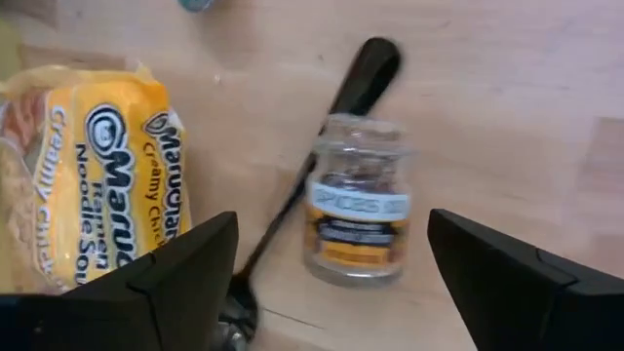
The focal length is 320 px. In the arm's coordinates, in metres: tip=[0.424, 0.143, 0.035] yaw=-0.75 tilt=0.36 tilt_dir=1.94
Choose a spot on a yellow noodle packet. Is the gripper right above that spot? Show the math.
Yellow noodle packet: pixel (94, 199)
Where the gripper would land: (341, 227)
Gap right in the image ≈ -0.103 m
Gap up in the image ≈ 0.002 m
Image right, in the arm's axes = (cos(yaw), sin(yaw)) = (cos(-0.75), sin(-0.75)) = (0.732, -0.682)
Image up, in the arm's axes = (-sin(yaw), cos(yaw)) = (0.682, 0.732)
Move = gap right * image right + gap up * image up = -0.103 * (0.732, -0.682) + 0.002 * (0.682, 0.732) = (-0.074, 0.072) m
New position = tip + move = (0.424, 0.143) + (-0.074, 0.072) = (0.350, 0.215) m
Distance to move = sqrt((-0.074)^2 + 0.072^2) = 0.103 m
Lined up (within 0.02 m)? 0.103 >= 0.02, so no
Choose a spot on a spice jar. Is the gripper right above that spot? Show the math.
Spice jar: pixel (358, 186)
Where the gripper would land: (341, 227)
Gap right in the image ≈ 0.004 m
Gap up in the image ≈ 0.015 m
Image right, in the arm's axes = (cos(yaw), sin(yaw)) = (cos(-0.75), sin(-0.75)) = (0.732, -0.682)
Image up, in the arm's axes = (-sin(yaw), cos(yaw)) = (0.682, 0.732)
Move = gap right * image right + gap up * image up = 0.004 * (0.732, -0.682) + 0.015 * (0.682, 0.732) = (0.013, 0.008) m
New position = tip + move = (0.424, 0.143) + (0.013, 0.008) = (0.437, 0.151) m
Distance to move = sqrt(0.013^2 + 0.008^2) = 0.015 m
Lined up (within 0.02 m)? 0.015 < 0.02, so yes
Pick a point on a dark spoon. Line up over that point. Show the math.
Dark spoon: pixel (375, 64)
Where the gripper would land: (341, 227)
Gap right in the image ≈ 0.003 m
Gap up in the image ≈ 0.058 m
Image right, in the arm's axes = (cos(yaw), sin(yaw)) = (cos(-0.75), sin(-0.75)) = (0.732, -0.682)
Image up, in the arm's axes = (-sin(yaw), cos(yaw)) = (0.682, 0.732)
Move = gap right * image right + gap up * image up = 0.003 * (0.732, -0.682) + 0.058 * (0.682, 0.732) = (0.042, 0.040) m
New position = tip + move = (0.424, 0.143) + (0.042, 0.040) = (0.466, 0.183) m
Distance to move = sqrt(0.042^2 + 0.040^2) = 0.058 m
Lined up before moving (within 0.02 m)? 0.058 >= 0.02, so no
